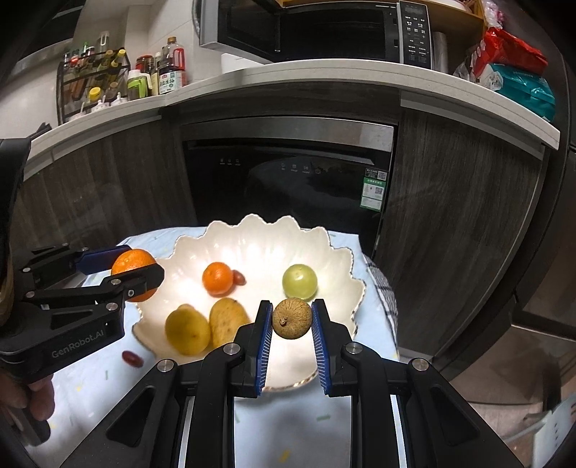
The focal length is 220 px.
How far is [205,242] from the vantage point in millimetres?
340

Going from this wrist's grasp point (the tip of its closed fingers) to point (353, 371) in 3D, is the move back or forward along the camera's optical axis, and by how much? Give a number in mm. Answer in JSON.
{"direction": "back", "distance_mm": 63}

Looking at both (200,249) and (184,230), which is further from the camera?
(184,230)

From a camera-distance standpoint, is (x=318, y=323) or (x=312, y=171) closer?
(x=318, y=323)

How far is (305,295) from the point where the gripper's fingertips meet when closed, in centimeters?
15.6

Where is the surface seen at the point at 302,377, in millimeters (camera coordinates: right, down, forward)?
(9, 105, 159)

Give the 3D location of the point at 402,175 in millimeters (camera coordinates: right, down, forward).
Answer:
(208, -136, 362)

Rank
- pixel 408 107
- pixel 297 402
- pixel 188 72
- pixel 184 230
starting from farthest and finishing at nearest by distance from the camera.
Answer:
pixel 188 72 > pixel 184 230 > pixel 408 107 > pixel 297 402

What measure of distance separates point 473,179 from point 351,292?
1.046 ft

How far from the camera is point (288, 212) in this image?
542mm

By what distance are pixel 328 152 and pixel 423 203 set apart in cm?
21.3

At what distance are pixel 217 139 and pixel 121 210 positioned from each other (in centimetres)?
34.6

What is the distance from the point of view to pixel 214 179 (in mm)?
594

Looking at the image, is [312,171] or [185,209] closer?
[312,171]

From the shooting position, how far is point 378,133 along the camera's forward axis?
0.337 meters

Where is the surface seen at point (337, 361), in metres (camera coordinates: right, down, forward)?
(0.016, 0.040, 0.070)

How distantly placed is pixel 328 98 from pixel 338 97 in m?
0.020

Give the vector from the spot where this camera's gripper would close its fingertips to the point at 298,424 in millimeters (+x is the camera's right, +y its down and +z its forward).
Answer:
(7, 138, 39)

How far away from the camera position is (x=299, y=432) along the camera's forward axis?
161 mm

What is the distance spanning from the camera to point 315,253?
32.6 centimetres

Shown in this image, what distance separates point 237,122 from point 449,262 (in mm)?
581

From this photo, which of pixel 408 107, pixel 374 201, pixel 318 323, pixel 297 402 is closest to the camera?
pixel 318 323

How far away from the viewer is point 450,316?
0.463 m

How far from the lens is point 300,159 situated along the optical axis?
44.4 centimetres

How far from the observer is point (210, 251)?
13.45 inches

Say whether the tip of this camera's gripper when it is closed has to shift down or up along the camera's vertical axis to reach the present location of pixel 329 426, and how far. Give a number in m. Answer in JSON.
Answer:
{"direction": "down", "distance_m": 0.139}

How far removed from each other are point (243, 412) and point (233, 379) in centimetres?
17.6
